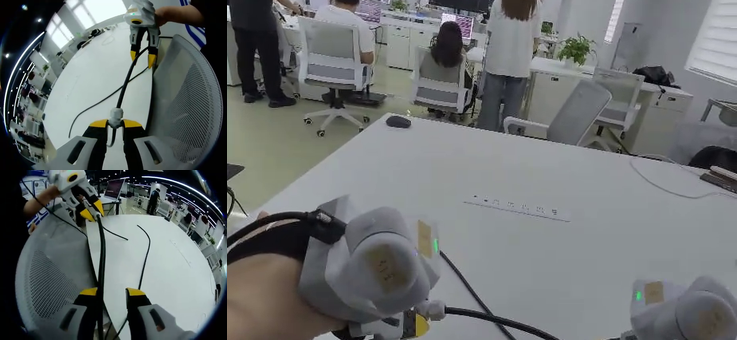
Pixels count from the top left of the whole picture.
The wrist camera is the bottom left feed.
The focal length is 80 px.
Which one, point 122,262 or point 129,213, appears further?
point 129,213

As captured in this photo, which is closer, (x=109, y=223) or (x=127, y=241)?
(x=127, y=241)

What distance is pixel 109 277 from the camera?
27.6 cm

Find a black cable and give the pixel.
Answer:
(101, 251)

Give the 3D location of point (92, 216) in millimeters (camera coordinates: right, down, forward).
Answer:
(-54, -103, 172)

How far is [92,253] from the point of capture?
13.68 inches

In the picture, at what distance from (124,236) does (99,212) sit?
296 millimetres

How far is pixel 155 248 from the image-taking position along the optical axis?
0.386m

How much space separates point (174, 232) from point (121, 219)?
575 mm

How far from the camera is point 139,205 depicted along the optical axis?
3.940 meters

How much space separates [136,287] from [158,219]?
87.5 centimetres

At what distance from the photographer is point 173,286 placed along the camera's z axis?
0.236 metres

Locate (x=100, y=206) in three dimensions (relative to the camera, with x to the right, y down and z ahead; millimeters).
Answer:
(-34, -131, 166)

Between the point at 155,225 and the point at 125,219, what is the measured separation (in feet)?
0.991

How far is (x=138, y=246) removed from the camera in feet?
1.268

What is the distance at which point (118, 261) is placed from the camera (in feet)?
1.062

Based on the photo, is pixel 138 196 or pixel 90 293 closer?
pixel 90 293

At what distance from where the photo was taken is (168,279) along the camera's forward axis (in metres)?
0.262
